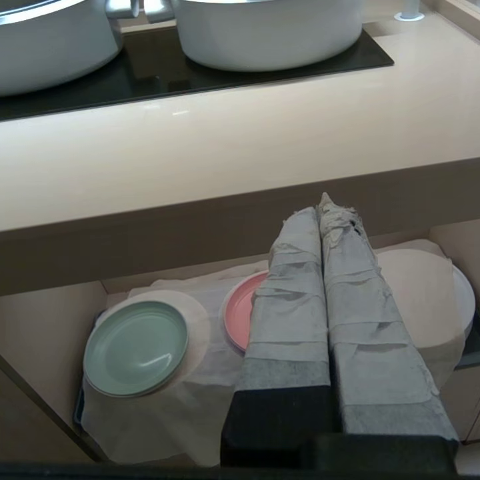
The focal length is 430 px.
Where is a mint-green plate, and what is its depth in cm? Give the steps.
Position in the image: (138, 339)
Edge pixels: (86, 348), (186, 348)
Size in the image = 186 − 86 = 100 px
Actual size ≈ 18.9 cm
Distance from the camera = focal length × actual size ÷ size in the image = 430 × 18.9 ÷ 100 = 81.3 cm
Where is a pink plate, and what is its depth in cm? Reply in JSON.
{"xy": [239, 299], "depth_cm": 84.7}
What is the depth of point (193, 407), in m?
0.747
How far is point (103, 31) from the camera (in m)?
0.699
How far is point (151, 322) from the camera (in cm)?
82.5
